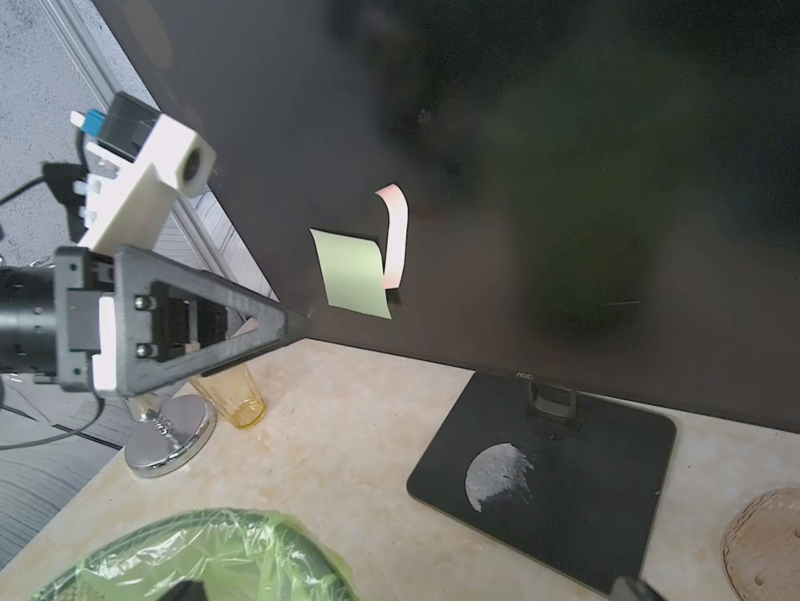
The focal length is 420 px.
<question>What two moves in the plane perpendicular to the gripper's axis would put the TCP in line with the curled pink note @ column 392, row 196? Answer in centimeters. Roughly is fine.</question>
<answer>The in-plane displacement from the gripper axis to the curled pink note @ column 392, row 196 amounts to 2 cm left and 4 cm up.</answer>
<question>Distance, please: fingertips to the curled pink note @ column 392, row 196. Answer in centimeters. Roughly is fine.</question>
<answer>Around 25 cm to the curled pink note @ column 392, row 196.</answer>
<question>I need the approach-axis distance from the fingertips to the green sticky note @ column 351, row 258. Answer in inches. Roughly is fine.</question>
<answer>Roughly 12 in.</answer>
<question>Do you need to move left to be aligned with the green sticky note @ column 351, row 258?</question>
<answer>yes</answer>
